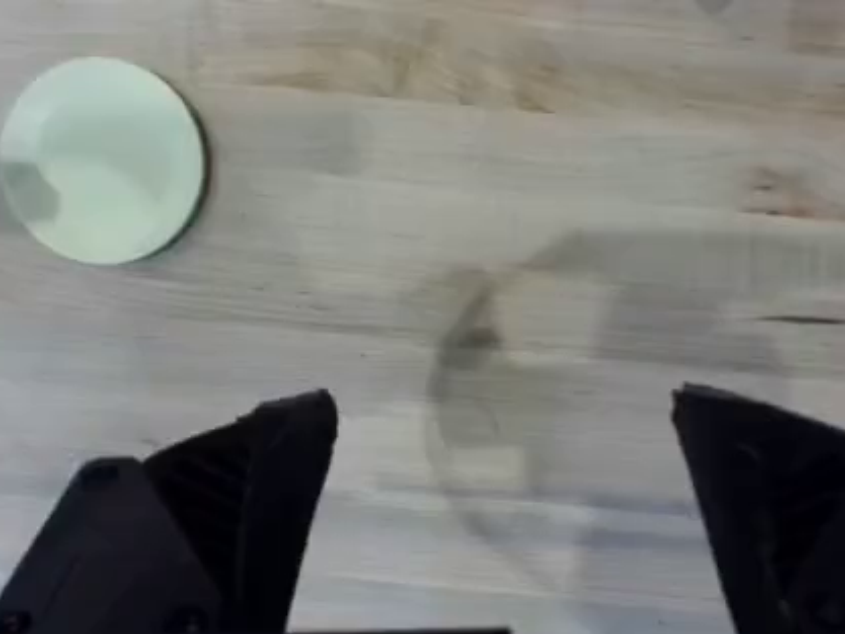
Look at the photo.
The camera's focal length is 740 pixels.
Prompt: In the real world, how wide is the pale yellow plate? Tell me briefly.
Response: 11.9 cm, roughly.

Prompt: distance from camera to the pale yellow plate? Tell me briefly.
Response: The pale yellow plate sits about 42.2 cm away.

